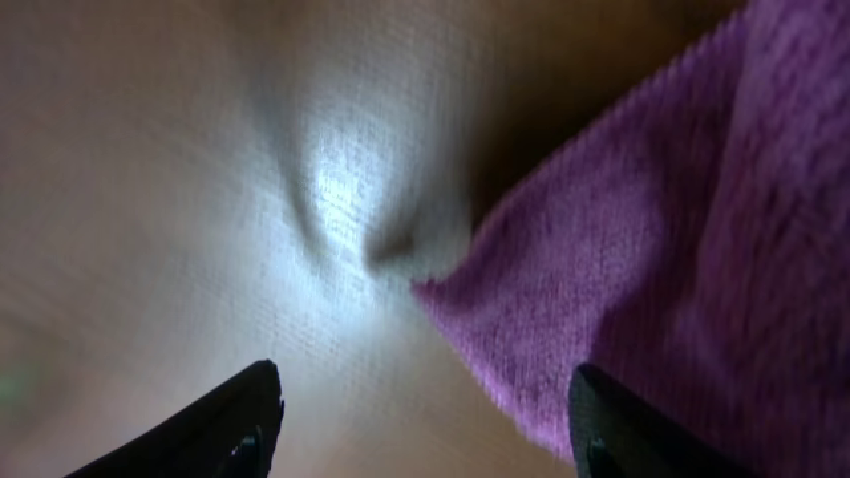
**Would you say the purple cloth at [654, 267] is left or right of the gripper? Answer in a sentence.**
Relative to my fingers, the purple cloth is on my right.

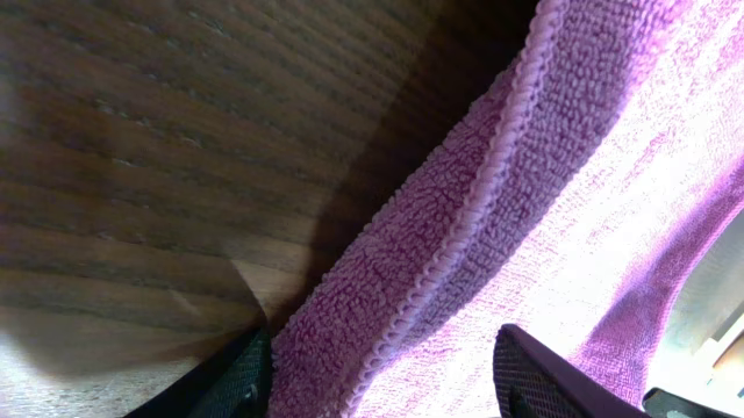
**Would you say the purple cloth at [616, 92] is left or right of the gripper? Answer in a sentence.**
Relative to my fingers, the purple cloth is on my right.

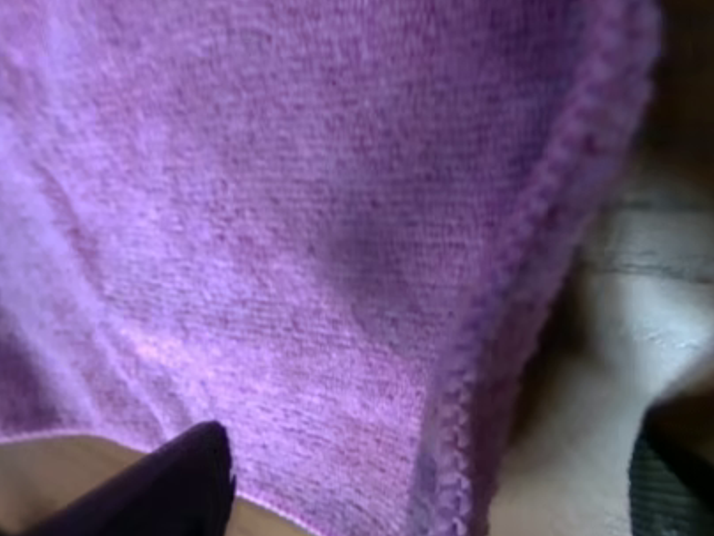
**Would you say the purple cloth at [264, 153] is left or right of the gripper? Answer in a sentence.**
Relative to my fingers, the purple cloth at [264, 153] is on my left.

